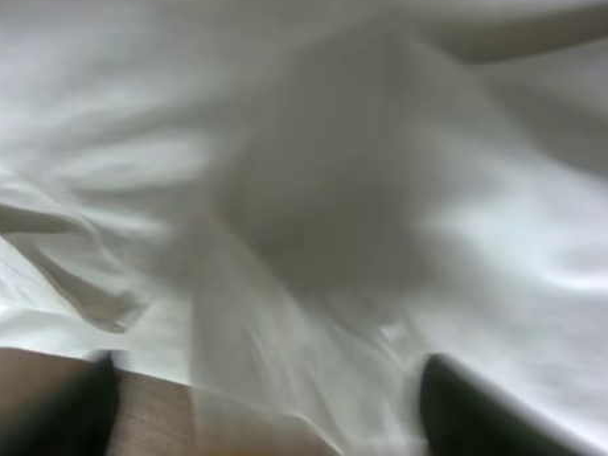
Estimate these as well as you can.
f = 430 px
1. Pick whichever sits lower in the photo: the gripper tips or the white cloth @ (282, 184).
the gripper tips
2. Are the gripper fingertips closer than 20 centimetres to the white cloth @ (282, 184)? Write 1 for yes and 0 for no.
1
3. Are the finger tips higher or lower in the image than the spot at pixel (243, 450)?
higher
